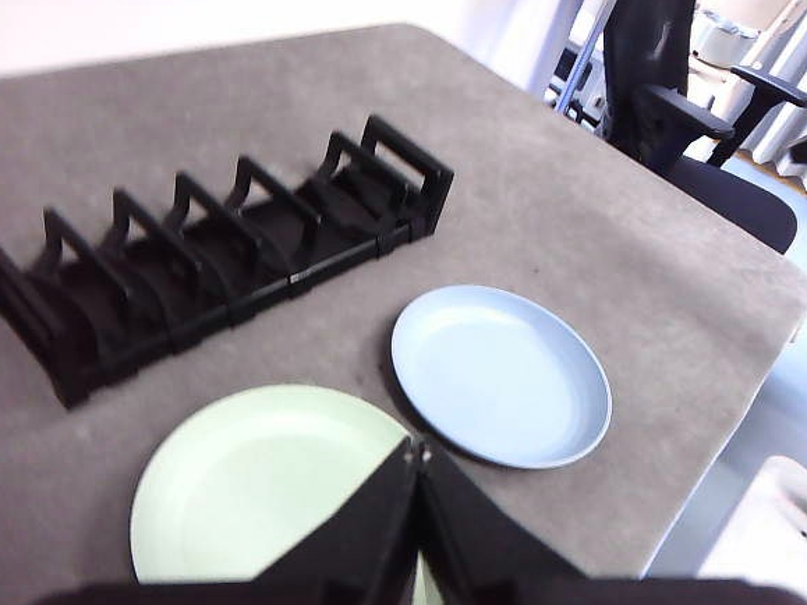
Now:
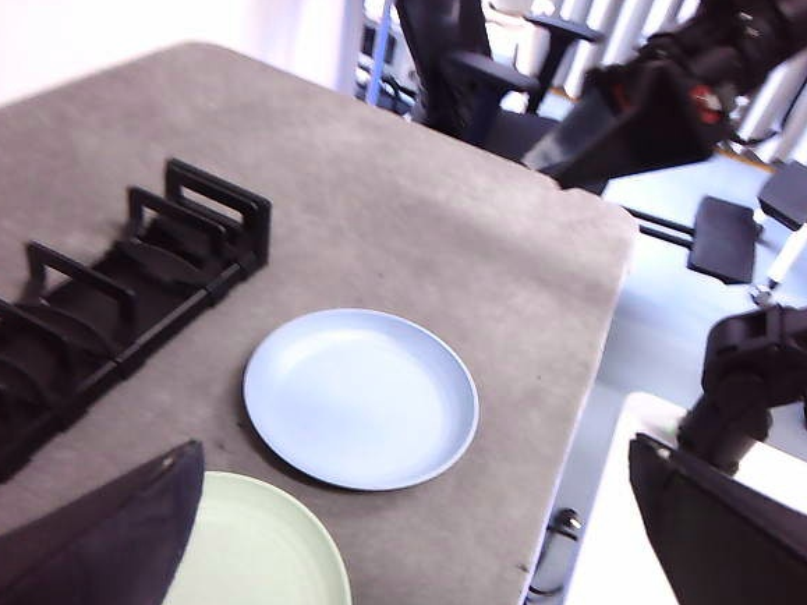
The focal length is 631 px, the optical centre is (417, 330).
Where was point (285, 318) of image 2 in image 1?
[439, 285]
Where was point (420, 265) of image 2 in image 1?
[578, 271]
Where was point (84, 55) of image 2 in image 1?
[314, 15]
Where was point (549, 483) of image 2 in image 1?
[668, 514]
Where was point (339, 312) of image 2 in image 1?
[493, 292]
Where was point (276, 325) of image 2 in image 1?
[430, 289]
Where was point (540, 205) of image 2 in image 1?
[713, 245]
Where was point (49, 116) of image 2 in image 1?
[273, 61]
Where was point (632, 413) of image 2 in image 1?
[770, 473]
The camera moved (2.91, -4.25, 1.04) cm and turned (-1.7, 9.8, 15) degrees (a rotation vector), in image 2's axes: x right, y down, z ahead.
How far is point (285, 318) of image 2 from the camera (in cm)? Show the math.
Same point in image 1: (439, 285)
Lens distortion: small
Without the rotation = (439, 285) rotated by (1.7, -9.8, -15) degrees = (317, 276)
Disparity in y = 276 - 318 = -42 px
Pixels from centre = 276 - 330 = -54 px
Depth = (focal length × move down - pixels from centre × move ahead) / disparity = (631 × (-4.25) - (-54) × 1.04) / (-42) = (-2681.75 - (-56.16)) / (-42) = -2625.59 / (-42) = 62.5 cm
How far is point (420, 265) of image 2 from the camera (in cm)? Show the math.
Same point in image 1: (578, 271)
Lens distortion: small
Without the rotation = (578, 271) rotated by (1.7, -9.8, -15) degrees = (446, 229)
Disparity in y = 229 - 265 = -36 px
Pixels from centre = 229 - 330 = -101 px
Depth = (focal length × move down - pixels from centre × move ahead) / disparity = (631 × (-4.25) - (-101) × 1.04) / (-36) = (-2681.75 - (-105.04)) / (-36) = -2576.71 / (-36) = 71.6 cm
